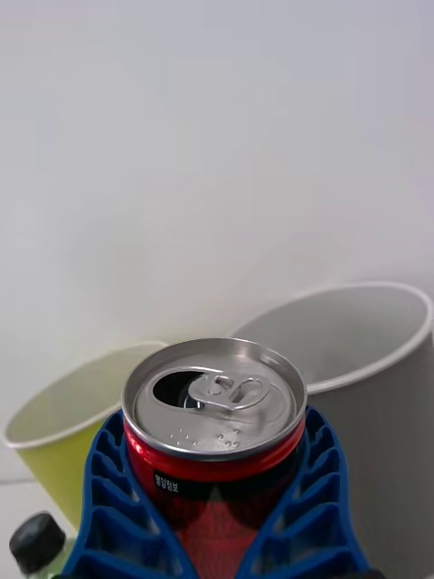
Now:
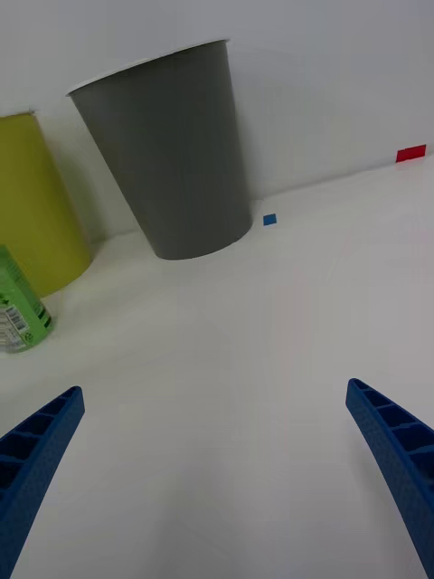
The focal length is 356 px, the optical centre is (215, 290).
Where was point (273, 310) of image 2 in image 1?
out of view
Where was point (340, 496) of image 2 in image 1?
out of view
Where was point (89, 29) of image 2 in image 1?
[225, 249]
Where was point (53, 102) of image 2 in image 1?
[180, 316]
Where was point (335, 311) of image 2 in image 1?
out of view
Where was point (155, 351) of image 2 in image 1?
out of view
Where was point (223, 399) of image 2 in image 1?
out of view
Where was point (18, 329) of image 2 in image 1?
out of view
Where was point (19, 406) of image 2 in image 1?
out of view
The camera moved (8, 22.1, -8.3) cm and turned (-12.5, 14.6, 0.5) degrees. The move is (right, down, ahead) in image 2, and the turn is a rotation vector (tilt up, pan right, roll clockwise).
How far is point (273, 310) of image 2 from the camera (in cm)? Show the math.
Match in image 1: out of view, so can't triangulate
Depth ≈ 33.0 cm
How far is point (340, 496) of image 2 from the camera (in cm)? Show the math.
Match in image 1: out of view, so can't triangulate
Depth ≈ 18.0 cm
